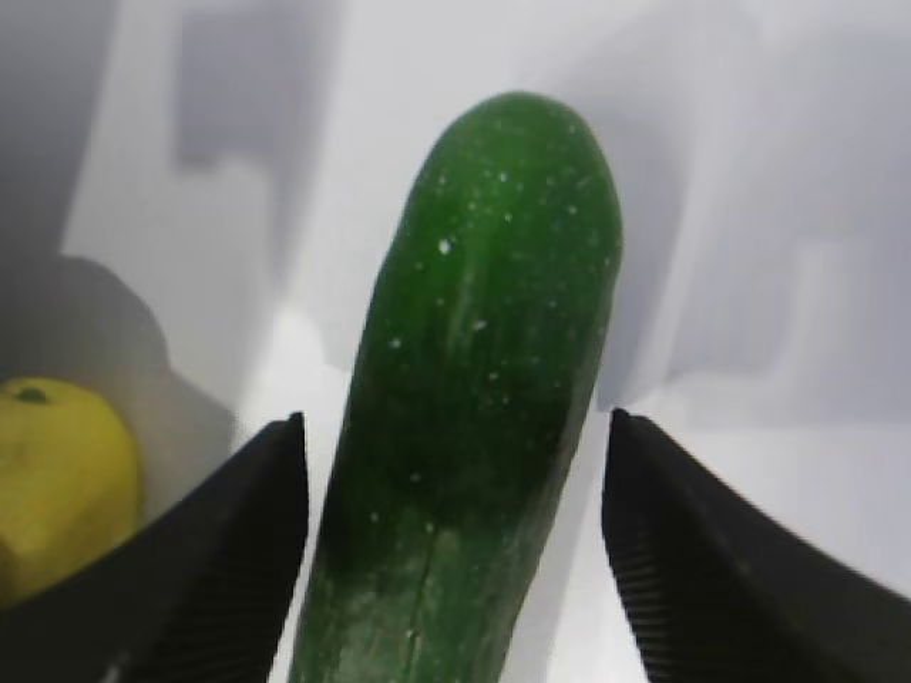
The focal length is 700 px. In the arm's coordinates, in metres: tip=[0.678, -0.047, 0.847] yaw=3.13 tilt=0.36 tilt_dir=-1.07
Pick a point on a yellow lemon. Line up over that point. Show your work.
Yellow lemon: pixel (67, 448)
Going straight down, the gripper lands at: (451, 462)
Gap right in the image ≈ -0.075 m
Gap up in the image ≈ -0.002 m
Image right, in the arm's axes = (cos(yaw), sin(yaw)) = (cos(3.13), sin(3.13)) = (-1.000, 0.012)
Image up, in the arm's axes = (-sin(yaw), cos(yaw)) = (-0.012, -1.000)
Move = gap right · image right + gap up · image up = -0.075 · (-1.000, 0.012) + (-0.002) · (-0.012, -1.000) = (0.075, 0.001) m
Target = tip + move = (0.678, -0.047) + (0.075, 0.001) = (0.753, -0.046) m
Length of the move = √(0.075² + 0.001²) = 0.075 m
Lined up before the move (within 0.02 m)? 0.075 ≥ 0.02, so no
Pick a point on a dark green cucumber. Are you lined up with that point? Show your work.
Dark green cucumber: pixel (473, 383)
Going straight down, the gripper lands at: (451, 462)
Gap right in the image ≈ 0.005 m
Gap up in the image ≈ 0.017 m
Image right, in the arm's axes = (cos(yaw), sin(yaw)) = (cos(3.13), sin(3.13)) = (-1.000, 0.012)
Image up, in the arm's axes = (-sin(yaw), cos(yaw)) = (-0.012, -1.000)
Move = gap right · image right + gap up · image up = 0.005 · (-1.000, 0.012) + 0.017 · (-0.012, -1.000) = (-0.005, -0.017) m
Target = tip + move = (0.678, -0.047) + (-0.005, -0.017) = (0.673, -0.064) m
Length of the move = √((-0.005)² + (-0.017)²) = 0.018 m
Lined up (within 0.02 m)? 0.018 < 0.02, so yes
